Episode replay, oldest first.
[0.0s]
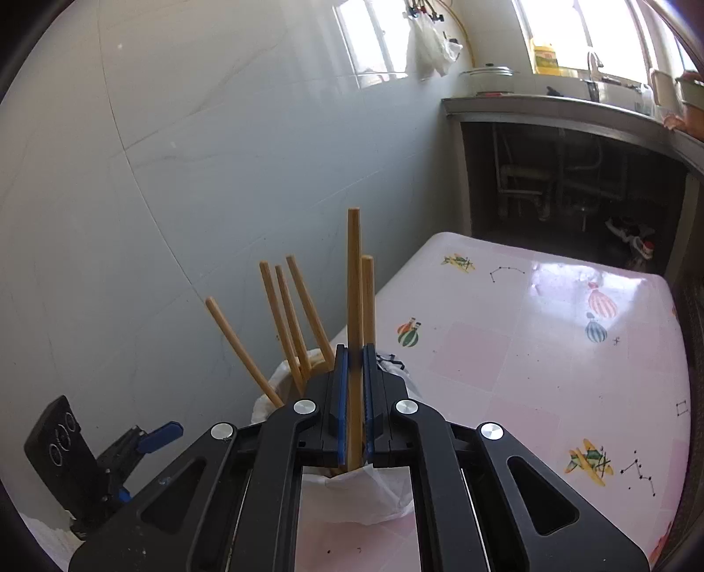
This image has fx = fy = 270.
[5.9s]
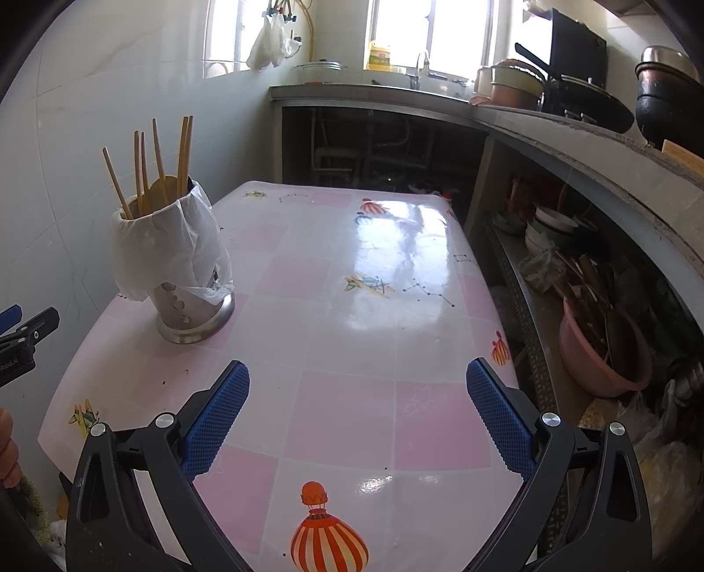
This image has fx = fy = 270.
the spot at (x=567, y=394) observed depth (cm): 36.2
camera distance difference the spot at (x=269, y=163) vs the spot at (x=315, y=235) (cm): 74.1
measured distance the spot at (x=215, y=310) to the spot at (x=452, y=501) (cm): 33.0
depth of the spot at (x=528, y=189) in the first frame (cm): 127.8
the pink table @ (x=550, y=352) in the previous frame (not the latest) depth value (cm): 29.9
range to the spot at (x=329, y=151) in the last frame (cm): 161.2
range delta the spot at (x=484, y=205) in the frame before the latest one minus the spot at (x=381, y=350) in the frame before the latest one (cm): 92.2
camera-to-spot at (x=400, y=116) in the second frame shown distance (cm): 116.1
